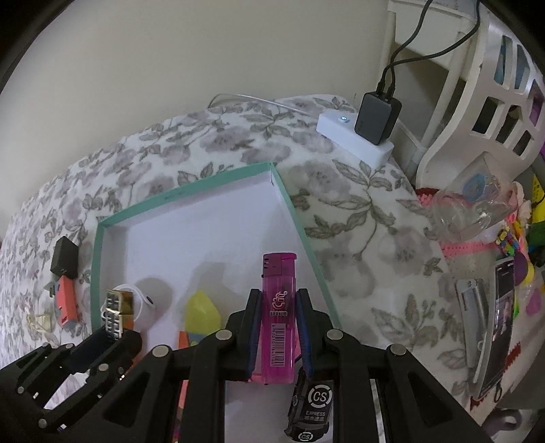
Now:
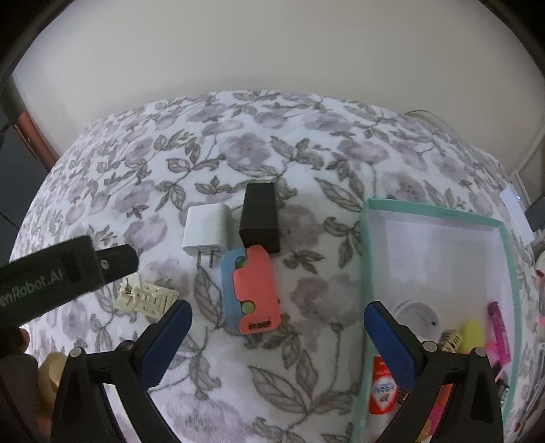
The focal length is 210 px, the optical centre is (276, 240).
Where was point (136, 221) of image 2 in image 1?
[36, 281]
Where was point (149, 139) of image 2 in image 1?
[39, 221]
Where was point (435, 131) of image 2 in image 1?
[228, 108]
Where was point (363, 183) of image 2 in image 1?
[122, 204]
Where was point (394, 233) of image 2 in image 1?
[130, 236]
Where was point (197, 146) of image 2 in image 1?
[55, 219]
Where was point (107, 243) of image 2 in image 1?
[28, 300]
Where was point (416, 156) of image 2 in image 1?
[182, 150]
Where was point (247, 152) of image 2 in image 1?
[72, 214]
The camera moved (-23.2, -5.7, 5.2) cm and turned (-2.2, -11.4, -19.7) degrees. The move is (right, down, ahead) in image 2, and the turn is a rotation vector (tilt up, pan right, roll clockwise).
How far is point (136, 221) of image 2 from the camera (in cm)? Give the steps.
In image 1: (36, 281)
Lens distortion: too large to triangulate
Depth ≈ 20.9 cm
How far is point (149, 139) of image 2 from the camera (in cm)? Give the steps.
In image 1: (39, 221)
Lens distortion: too large to triangulate
Depth ≈ 28.6 cm
